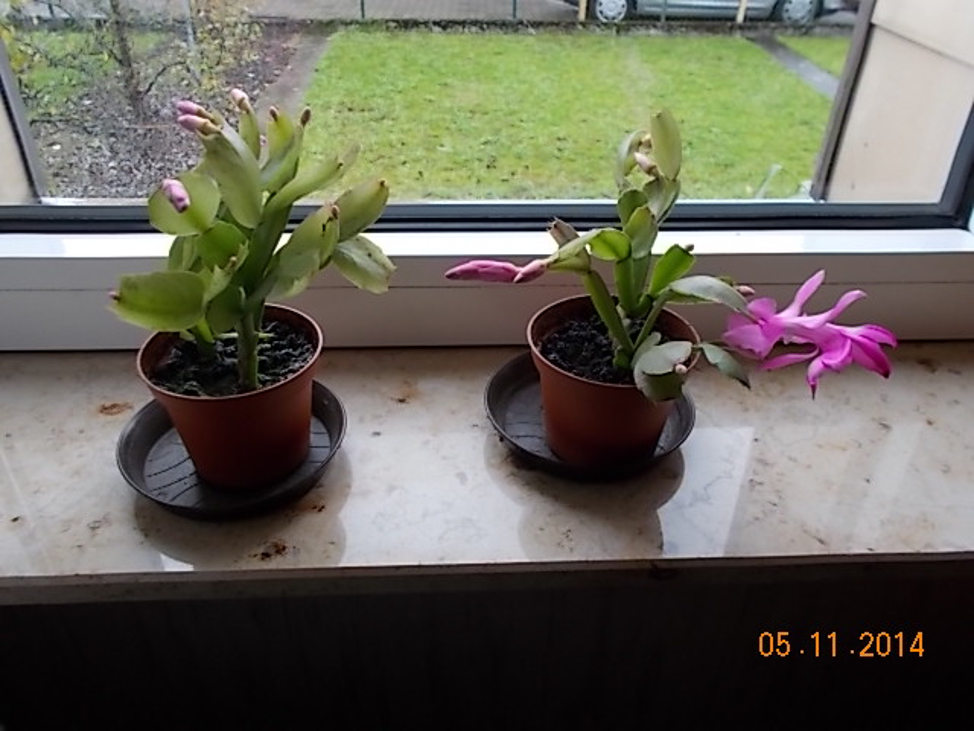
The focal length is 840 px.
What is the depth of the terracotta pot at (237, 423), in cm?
45.0
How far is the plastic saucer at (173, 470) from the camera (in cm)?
46.2
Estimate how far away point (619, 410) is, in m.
0.431
